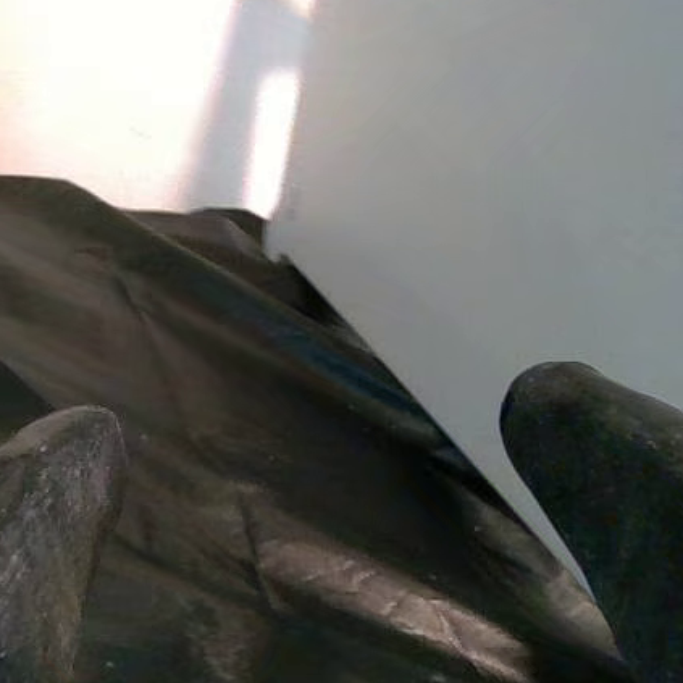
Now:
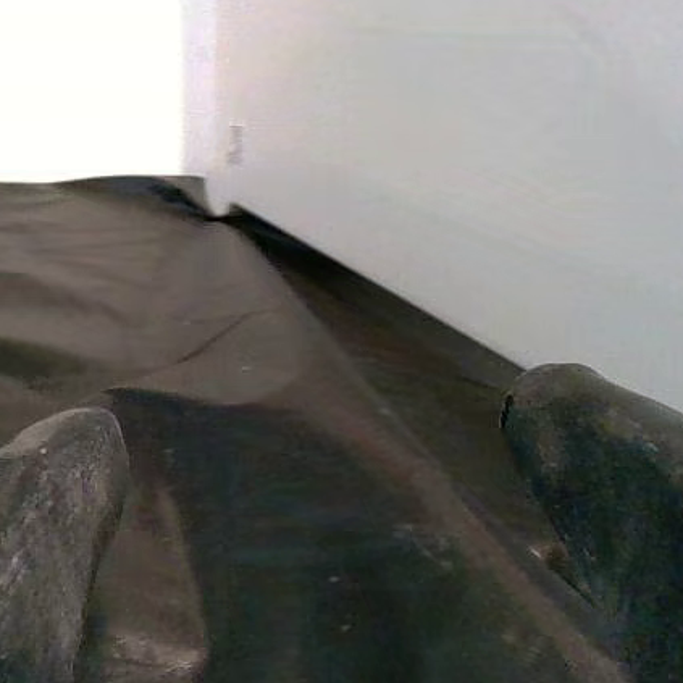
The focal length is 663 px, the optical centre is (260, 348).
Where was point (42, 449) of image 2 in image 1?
on the gripper
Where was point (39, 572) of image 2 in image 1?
on the gripper
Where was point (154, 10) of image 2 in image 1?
[26, 0]
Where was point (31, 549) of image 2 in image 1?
on the gripper
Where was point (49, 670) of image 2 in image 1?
on the gripper
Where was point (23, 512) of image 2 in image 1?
on the gripper
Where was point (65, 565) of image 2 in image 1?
on the gripper
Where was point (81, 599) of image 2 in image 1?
on the gripper
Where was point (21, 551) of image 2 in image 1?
on the gripper
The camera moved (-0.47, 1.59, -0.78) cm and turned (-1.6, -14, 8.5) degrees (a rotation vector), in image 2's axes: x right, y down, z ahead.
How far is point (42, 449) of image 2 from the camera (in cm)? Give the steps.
Match in image 1: it moves with the camera, so can't triangulate
Estimated depth: about 7.9 cm
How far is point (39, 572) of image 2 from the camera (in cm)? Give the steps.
Match in image 1: it moves with the camera, so can't triangulate
Estimated depth: about 7.0 cm
